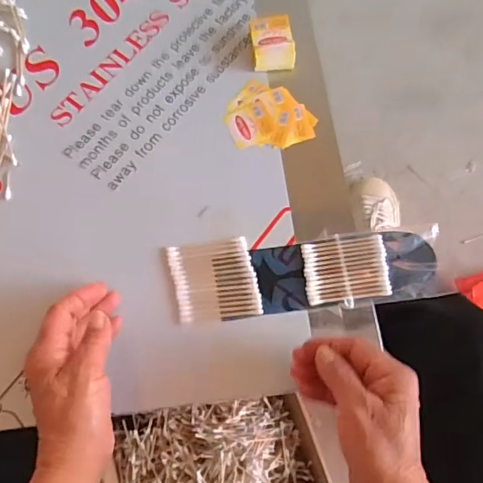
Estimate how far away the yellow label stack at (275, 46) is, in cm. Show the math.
Endpoints: (272, 15), (272, 71)
True size ≈ 5.7 cm
Size in the image = 71 - 15 = 56 px
Focal length ≈ 490 px
Depth = focal length × true size / size in the image = 490 × 5.7 / 56 = 49.9 cm
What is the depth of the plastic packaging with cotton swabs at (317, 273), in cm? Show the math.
Endpoints: (173, 286), (434, 254)
True size ≈ 23.3 cm
Size in the image = √((434 - 173)² + (286 - 254)²) = 263 px
Depth = focal length × true size / size in the image = 490 × 23.3 / 263 = 43.4 cm
